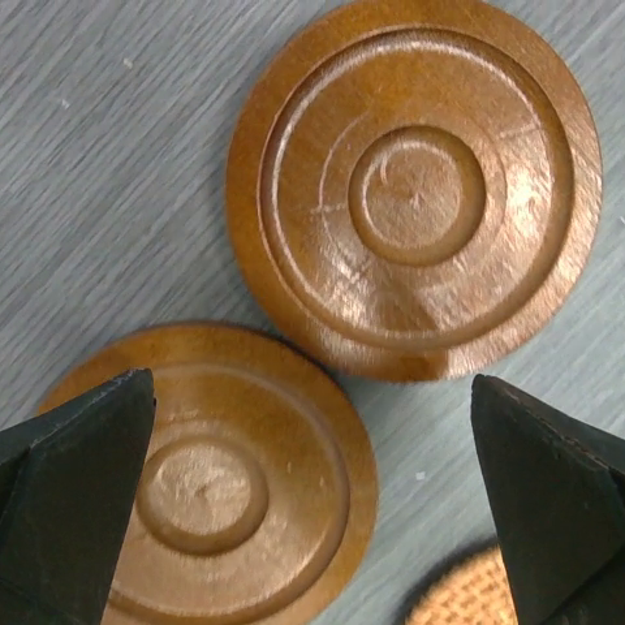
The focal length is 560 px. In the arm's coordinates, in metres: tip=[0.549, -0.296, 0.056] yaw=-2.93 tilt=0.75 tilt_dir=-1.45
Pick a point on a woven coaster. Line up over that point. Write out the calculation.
Woven coaster: pixel (468, 599)
Going straight down, the gripper lands at: (306, 368)
Error right in the image ≈ 0.056 m
Error up in the image ≈ -0.084 m
Image right, in the arm's axes = (cos(yaw), sin(yaw)) = (cos(-2.93), sin(-2.93)) = (-0.978, -0.210)
Image up, in the arm's axes = (-sin(yaw), cos(yaw)) = (0.210, -0.978)
Move = error right × image right + error up × image up = 0.056 × (-0.978, -0.210) + (-0.084) × (0.210, -0.978) = (-0.072, 0.070) m
Goal = tip + move = (0.549, -0.296) + (-0.072, 0.070) = (0.477, -0.226) m
Distance to move = √((-0.072)² + 0.070²) = 0.100 m
Already lined up (within 0.02 m)? 0.100 ≥ 0.02, so no
